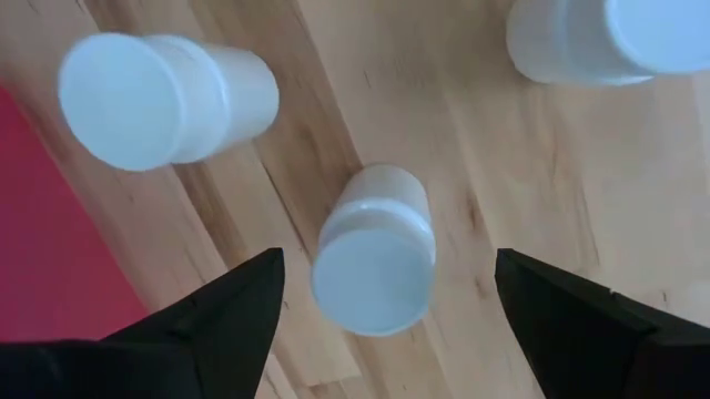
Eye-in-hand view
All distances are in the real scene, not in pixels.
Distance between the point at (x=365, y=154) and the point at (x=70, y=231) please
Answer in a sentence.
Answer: distance from the point at (x=365, y=154) to the point at (x=70, y=231) is roughly 15 cm
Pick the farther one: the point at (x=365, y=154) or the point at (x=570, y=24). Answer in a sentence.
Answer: Seen from the camera, of the point at (x=365, y=154) and the point at (x=570, y=24) the further one is the point at (x=365, y=154).
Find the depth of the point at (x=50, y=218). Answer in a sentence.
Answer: The point at (x=50, y=218) is at a depth of 17 cm.
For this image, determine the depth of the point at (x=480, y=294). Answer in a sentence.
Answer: The distance from the camera to the point at (x=480, y=294) is 18 cm.
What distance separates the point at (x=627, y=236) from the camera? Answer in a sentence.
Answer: The point at (x=627, y=236) is at a depth of 16 cm.
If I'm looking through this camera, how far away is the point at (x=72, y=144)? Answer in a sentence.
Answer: Along the camera's viewing axis, the point at (x=72, y=144) is 18 cm out.
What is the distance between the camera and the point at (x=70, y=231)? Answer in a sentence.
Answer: The point at (x=70, y=231) appears at a camera distance of 18 cm.
